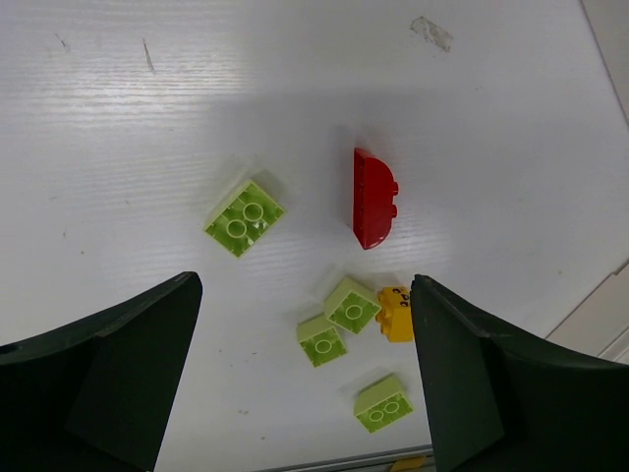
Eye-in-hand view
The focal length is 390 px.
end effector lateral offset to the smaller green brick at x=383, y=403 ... 7cm to the right
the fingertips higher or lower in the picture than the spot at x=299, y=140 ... lower
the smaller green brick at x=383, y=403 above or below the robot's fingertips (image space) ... below
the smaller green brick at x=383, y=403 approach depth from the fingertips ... 2cm
